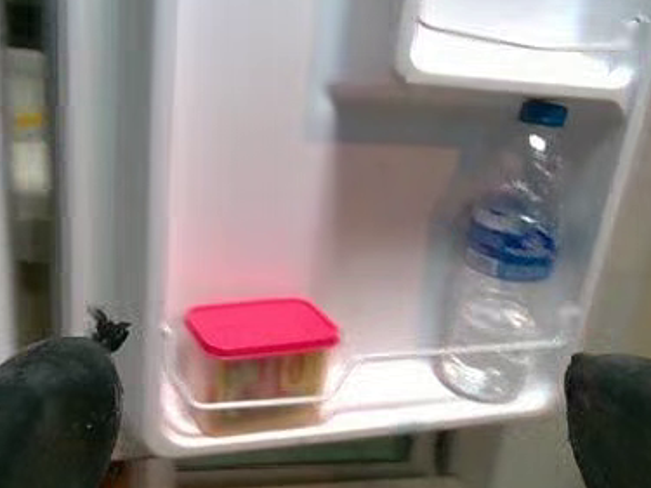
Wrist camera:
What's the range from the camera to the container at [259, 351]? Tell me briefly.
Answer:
The depth of the container at [259, 351] is 39.4 cm.
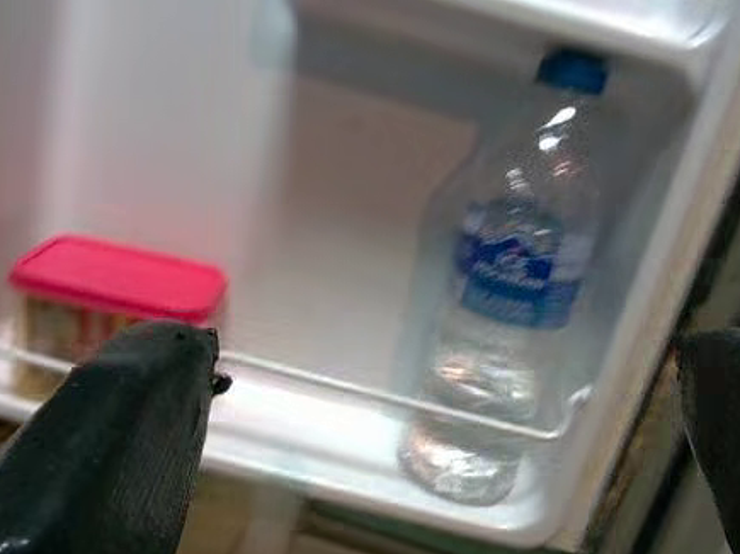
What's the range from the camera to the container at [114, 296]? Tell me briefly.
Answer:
The depth of the container at [114, 296] is 29.6 cm.
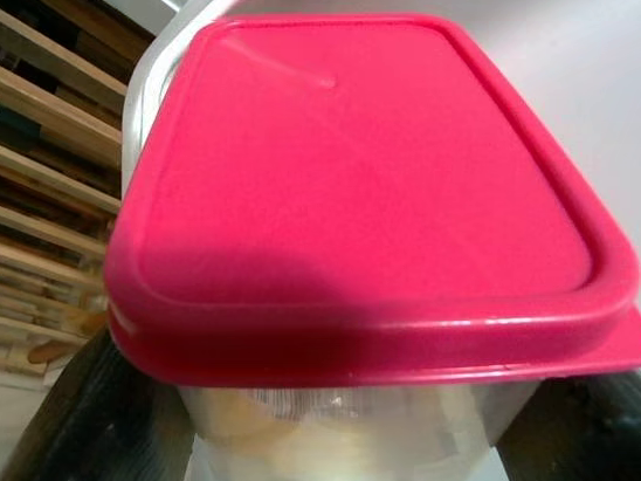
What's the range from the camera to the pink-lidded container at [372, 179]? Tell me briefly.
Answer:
The depth of the pink-lidded container at [372, 179] is 6.5 cm.
